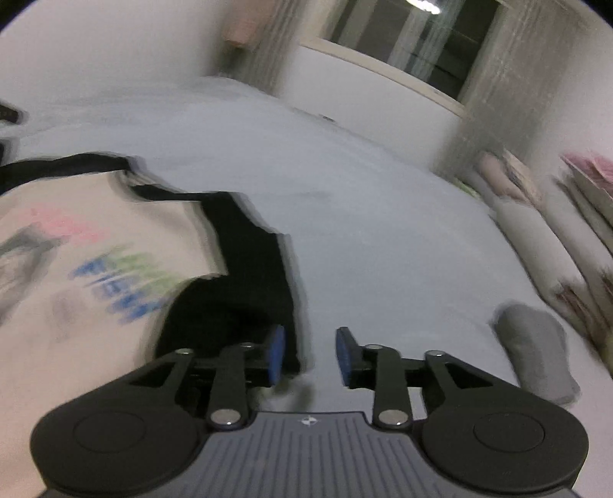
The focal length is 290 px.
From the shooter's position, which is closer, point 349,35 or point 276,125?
point 276,125

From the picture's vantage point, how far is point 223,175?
1.237 feet

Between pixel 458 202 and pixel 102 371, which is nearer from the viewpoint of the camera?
pixel 102 371

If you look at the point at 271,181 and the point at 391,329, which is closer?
the point at 391,329

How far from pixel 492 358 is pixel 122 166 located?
0.502m

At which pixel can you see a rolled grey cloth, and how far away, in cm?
(536, 348), 27.8 cm

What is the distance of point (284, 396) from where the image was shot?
0.170m

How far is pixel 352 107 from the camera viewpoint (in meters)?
1.985

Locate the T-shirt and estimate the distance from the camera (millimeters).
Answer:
(115, 207), 232 millimeters

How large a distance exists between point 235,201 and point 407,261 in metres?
0.238

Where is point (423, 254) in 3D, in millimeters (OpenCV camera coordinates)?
(177, -17, 418)

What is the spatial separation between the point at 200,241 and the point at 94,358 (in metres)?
0.141

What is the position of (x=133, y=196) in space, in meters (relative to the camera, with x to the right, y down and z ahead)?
(-0.185, -0.073, 0.254)

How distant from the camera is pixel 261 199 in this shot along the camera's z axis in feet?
1.175

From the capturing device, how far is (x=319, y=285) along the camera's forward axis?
0.888 ft

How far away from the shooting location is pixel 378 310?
27.3 centimetres

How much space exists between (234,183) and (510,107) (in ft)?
7.568

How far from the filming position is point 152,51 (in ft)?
3.725

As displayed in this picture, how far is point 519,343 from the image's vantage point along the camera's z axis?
291 millimetres
